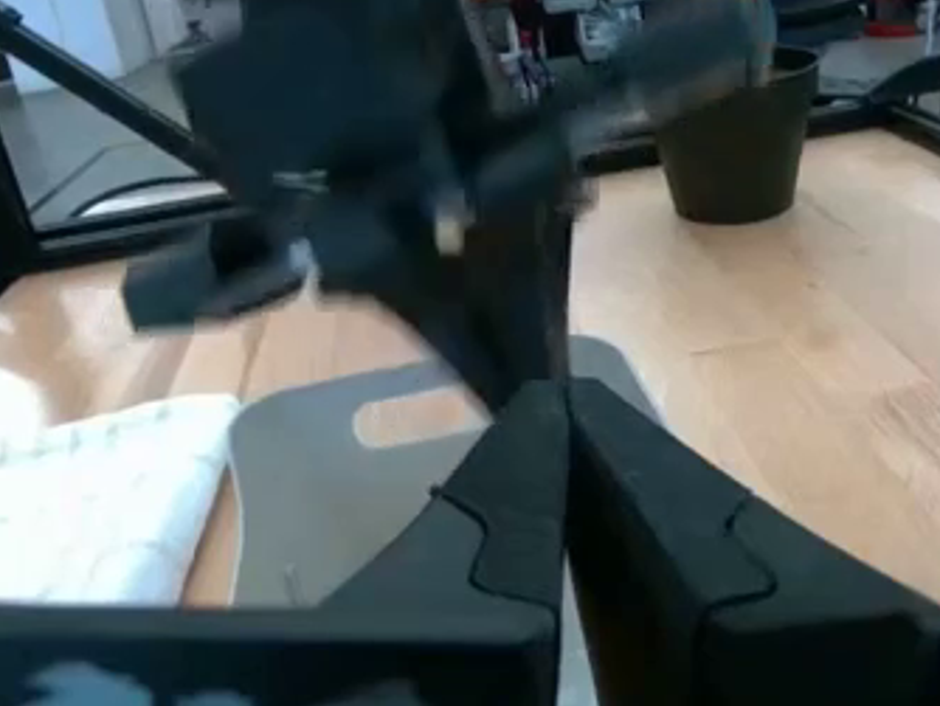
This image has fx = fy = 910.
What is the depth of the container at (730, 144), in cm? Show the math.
Actual size: about 10.5 cm
Edges: (674, 201), (810, 111)
Size in the image = sqrt((810 - 674)^2 + (201 - 111)^2) = 163 px
Distance from the camera = focal length * actual size / size in the image = 910 * 10.5 / 163 = 58.6 cm
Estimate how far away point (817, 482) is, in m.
0.356
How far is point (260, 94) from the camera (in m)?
0.189
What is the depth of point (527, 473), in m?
0.077
